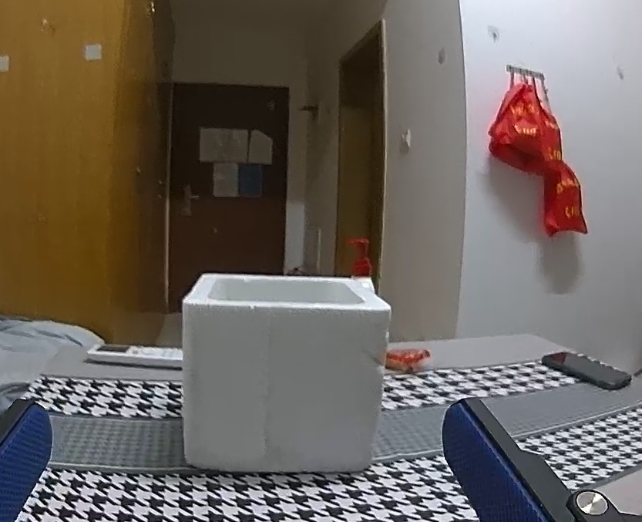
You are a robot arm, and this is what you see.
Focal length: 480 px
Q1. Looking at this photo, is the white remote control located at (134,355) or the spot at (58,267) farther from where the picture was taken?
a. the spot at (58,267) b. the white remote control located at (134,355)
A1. a.

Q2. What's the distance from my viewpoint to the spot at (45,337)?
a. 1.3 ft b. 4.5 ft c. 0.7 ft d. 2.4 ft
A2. b.

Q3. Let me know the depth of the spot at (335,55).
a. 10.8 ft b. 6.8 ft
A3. a.

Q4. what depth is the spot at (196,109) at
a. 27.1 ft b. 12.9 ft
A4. b.

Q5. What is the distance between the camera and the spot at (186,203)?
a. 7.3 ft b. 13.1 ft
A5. b.

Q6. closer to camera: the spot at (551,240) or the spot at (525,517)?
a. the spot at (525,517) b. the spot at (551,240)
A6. a.

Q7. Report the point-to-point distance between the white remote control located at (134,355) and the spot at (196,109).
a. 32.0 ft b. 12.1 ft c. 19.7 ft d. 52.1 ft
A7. b.

